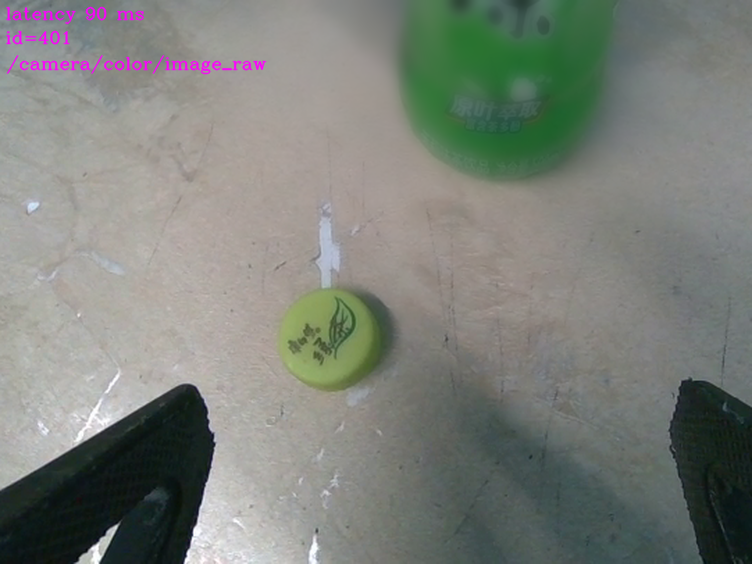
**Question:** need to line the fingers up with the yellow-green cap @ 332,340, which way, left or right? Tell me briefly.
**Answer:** Left, that's it.

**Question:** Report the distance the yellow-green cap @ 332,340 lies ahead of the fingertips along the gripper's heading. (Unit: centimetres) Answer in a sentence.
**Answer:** The yellow-green cap @ 332,340 is 5.7 cm ahead.

